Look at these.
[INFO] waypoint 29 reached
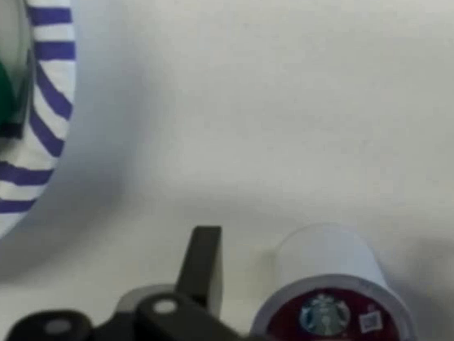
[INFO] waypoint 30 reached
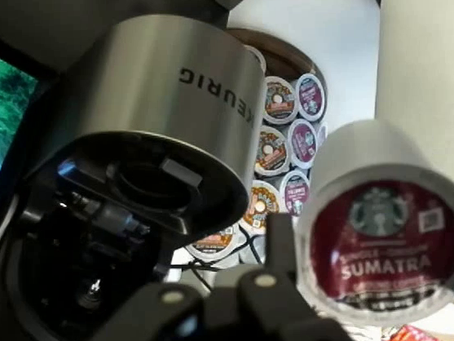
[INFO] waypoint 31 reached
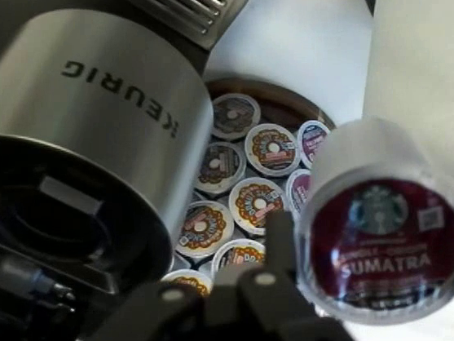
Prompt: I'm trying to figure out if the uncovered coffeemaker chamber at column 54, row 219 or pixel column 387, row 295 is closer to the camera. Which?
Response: pixel column 387, row 295

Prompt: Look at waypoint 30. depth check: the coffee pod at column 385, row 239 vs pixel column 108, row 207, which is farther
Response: pixel column 108, row 207

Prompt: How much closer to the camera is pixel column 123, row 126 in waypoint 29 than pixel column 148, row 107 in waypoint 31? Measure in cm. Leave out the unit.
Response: 7.9

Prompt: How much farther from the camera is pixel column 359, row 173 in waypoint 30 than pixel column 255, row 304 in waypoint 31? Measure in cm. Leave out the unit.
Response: 3.2

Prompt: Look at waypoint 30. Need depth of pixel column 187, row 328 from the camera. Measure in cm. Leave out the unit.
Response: 11.1

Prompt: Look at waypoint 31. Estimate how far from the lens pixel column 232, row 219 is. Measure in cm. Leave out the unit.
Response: 47.7

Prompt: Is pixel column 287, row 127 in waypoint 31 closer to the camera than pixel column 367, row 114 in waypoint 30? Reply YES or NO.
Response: YES.

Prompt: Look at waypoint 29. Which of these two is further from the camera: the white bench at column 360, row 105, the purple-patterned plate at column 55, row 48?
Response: white bench

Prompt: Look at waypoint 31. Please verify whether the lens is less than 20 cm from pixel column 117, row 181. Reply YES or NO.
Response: NO.

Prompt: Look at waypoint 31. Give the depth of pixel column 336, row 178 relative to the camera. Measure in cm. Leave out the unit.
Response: 14.1

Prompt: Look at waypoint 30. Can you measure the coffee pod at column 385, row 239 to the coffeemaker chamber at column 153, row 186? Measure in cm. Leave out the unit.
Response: 25.1

